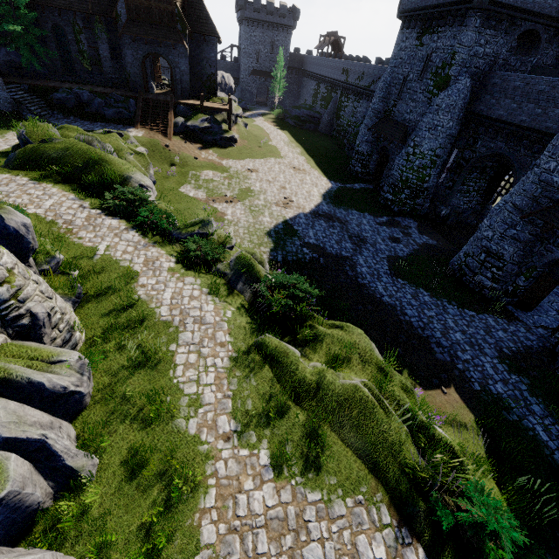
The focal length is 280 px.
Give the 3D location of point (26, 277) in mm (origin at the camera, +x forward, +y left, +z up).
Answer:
(6445, 5831, 50)

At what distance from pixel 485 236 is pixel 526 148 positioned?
7.38 meters

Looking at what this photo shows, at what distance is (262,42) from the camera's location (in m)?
56.7

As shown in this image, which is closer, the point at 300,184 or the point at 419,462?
the point at 419,462

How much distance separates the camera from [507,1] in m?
18.0

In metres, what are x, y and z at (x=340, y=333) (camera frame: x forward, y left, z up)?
(9.78, -2.12, -1.88)

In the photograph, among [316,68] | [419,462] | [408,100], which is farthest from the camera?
[316,68]

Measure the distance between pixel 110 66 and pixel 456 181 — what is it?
123 feet

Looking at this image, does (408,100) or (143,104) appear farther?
(143,104)

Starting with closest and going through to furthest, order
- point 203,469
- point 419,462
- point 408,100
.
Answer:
point 203,469
point 419,462
point 408,100

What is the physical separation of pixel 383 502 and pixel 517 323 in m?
14.7

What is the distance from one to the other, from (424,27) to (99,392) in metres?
32.5

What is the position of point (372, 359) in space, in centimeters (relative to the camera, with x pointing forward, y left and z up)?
(897, -298, -256)

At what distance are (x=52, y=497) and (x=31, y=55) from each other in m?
38.6

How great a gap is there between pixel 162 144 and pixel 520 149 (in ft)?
93.7

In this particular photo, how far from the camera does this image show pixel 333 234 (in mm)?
20266

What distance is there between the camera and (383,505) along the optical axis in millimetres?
6332

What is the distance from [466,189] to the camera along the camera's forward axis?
2441cm

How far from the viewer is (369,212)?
24938 millimetres

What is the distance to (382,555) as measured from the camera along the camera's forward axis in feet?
18.9

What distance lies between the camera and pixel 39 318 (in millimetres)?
6531

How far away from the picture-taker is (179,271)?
37.2 ft

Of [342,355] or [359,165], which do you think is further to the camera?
[359,165]
